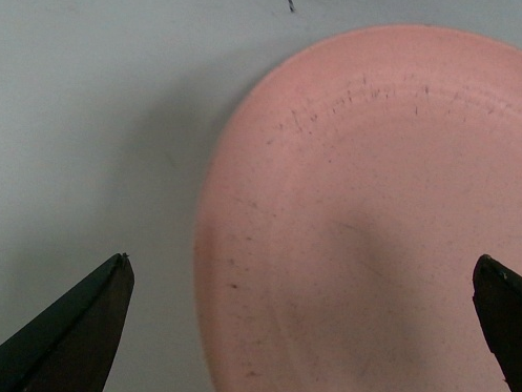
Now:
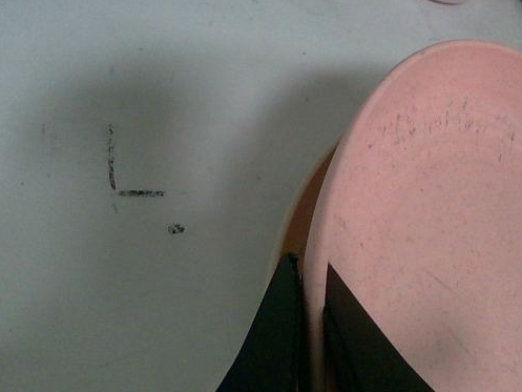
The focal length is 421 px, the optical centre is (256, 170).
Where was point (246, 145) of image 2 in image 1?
out of view
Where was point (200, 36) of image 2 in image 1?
out of view
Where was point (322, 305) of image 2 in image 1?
on the gripper
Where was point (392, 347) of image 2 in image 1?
on the gripper
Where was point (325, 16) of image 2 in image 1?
out of view
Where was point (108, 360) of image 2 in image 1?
out of view
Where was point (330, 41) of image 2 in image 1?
out of view
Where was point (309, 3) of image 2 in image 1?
out of view
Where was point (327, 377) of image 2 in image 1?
on the gripper
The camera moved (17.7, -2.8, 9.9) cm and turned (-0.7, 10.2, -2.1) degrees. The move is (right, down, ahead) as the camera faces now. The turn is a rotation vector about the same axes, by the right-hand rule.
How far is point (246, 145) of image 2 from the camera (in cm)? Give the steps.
In image 1: out of view, so can't triangulate
Estimated depth ~ 18.5 cm
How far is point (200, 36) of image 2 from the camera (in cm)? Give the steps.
In image 1: out of view, so can't triangulate
Estimated depth ~ 20.2 cm
